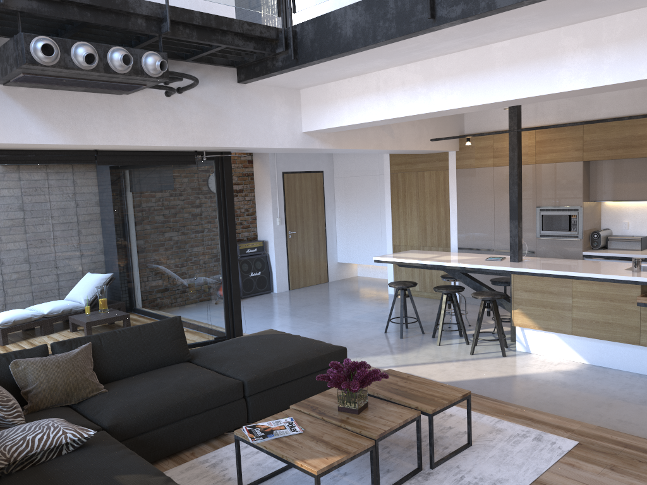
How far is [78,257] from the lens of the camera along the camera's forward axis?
17.8 ft

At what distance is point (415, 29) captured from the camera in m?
3.88

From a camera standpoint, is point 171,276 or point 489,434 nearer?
point 489,434

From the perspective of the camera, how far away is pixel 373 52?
444 centimetres

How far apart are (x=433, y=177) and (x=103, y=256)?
4.97m

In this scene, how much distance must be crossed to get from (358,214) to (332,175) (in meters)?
0.96

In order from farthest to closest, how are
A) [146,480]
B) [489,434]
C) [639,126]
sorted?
[639,126]
[489,434]
[146,480]

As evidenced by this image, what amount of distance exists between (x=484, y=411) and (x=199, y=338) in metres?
3.22

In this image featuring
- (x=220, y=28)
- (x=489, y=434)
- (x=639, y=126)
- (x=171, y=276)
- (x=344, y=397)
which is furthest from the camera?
(x=639, y=126)

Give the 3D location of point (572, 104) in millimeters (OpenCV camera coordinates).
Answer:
(3126, -1839, 7025)

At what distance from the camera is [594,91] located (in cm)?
404

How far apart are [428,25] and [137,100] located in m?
2.47

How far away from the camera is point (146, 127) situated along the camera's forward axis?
4.79 metres

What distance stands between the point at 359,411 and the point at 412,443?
23.3 inches

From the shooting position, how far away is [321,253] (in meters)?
10.6

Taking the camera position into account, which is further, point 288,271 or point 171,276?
point 288,271

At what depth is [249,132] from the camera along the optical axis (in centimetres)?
553

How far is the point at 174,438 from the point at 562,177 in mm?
5740

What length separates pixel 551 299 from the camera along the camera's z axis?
5.53 metres

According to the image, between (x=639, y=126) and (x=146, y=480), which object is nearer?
(x=146, y=480)

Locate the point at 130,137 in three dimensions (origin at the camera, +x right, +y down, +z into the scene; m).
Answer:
(-1.62, -0.95, 4.69)

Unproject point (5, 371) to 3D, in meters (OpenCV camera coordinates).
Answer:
(-1.95, 0.74, 3.44)

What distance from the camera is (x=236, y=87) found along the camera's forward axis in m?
5.40
